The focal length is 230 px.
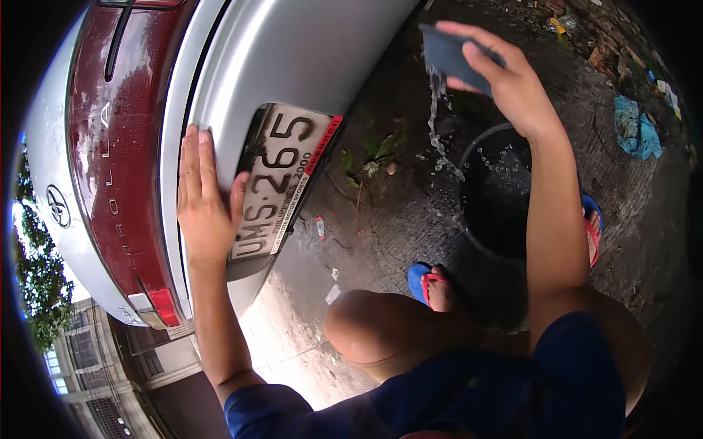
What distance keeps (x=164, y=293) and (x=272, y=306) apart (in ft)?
4.193

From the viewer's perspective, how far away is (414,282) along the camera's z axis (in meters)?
0.738

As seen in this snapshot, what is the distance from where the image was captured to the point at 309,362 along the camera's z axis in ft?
4.298

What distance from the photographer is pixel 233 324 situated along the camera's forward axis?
11.32 inches

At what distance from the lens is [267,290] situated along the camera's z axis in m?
1.594

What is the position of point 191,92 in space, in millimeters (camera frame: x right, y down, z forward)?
(-208, -163, 185)

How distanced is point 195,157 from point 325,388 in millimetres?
1569

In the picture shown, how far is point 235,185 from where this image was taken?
270 millimetres

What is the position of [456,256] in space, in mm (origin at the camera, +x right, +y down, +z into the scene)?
(310, 105, 668)

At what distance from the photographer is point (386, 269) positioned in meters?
0.842

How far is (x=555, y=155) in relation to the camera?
157mm

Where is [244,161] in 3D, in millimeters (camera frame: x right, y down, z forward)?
(-184, -99, 319)

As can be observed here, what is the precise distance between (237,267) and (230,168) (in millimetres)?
337

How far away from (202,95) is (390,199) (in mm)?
685

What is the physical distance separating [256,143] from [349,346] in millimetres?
378

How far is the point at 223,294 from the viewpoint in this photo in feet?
0.907

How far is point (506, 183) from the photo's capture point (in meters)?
0.456

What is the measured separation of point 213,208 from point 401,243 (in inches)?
25.61
